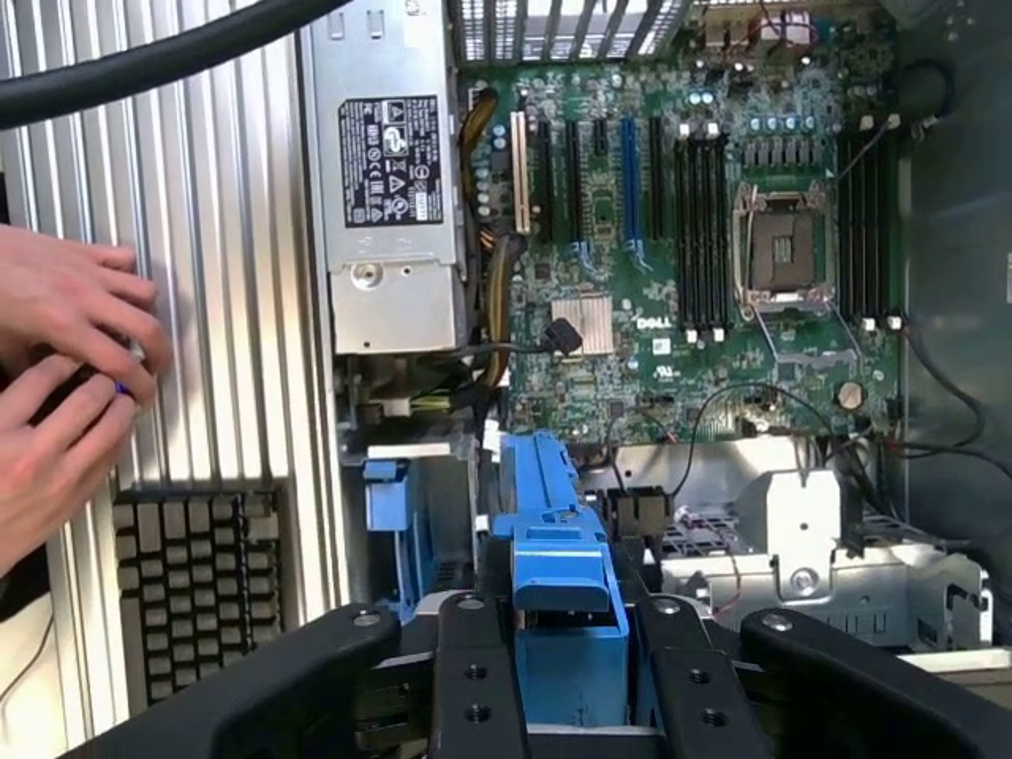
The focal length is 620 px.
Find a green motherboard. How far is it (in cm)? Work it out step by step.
Location: (707, 244)
Opposite edges: (678, 52), (698, 417)
Size in pixels = √((698 - 678)² + (417 - 52)²) = 366 px
Actual size ≈ 27.5 cm
Depth = focal length × actual size / size in pixels = 620 × 27.5 / 366 = 46.6 cm
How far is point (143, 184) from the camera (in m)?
0.480
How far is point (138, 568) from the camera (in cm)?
47.3
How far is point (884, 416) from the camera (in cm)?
48.7
